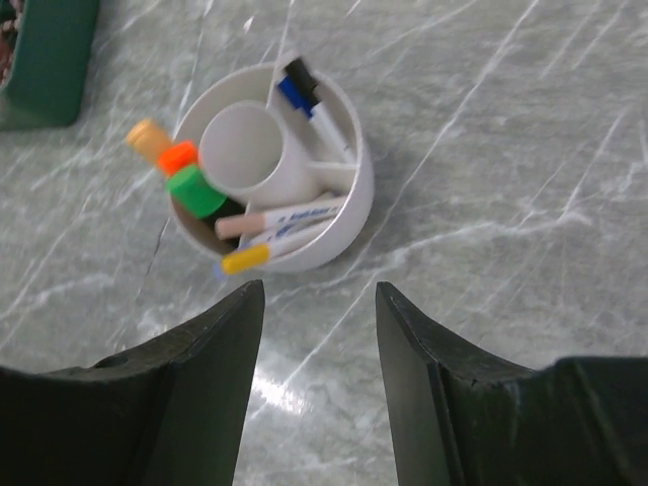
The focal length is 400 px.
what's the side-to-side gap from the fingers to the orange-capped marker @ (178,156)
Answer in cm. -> Left: 9.7 cm
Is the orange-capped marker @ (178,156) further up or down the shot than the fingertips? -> Up
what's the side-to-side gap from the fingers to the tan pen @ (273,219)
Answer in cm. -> Left: 3.5 cm
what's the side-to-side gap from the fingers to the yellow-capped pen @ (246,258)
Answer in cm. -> Left: 4.8 cm
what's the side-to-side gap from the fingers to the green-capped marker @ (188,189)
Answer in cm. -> Left: 8.9 cm
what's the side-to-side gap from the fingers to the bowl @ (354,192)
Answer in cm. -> Right: 2.0 cm
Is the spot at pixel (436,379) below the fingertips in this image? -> Yes
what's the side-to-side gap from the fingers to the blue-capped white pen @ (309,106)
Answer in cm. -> Left: 1.2 cm
